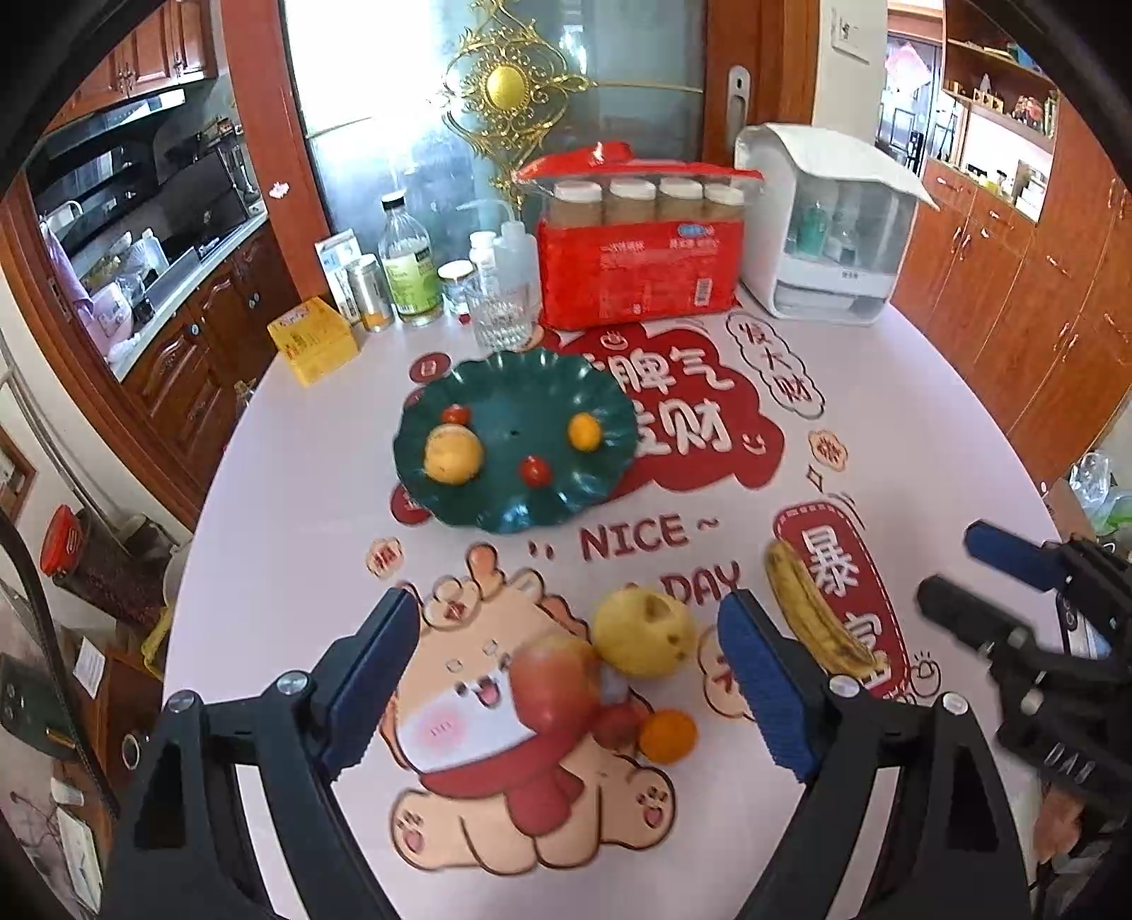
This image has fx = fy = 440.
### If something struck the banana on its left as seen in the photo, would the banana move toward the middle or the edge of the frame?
the edge

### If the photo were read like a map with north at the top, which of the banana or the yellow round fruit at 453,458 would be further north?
the yellow round fruit

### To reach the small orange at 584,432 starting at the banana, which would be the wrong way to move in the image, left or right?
right

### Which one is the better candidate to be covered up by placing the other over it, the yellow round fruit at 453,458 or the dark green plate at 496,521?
the yellow round fruit

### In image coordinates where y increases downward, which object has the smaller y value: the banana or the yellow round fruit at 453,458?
the yellow round fruit

